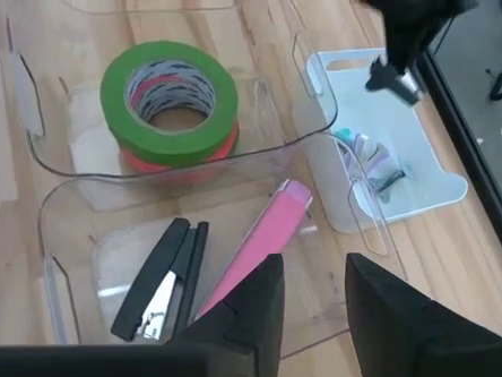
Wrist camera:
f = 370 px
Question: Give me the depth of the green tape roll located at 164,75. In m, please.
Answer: roughly 0.363m

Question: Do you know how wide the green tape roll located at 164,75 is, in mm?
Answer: roughly 119mm

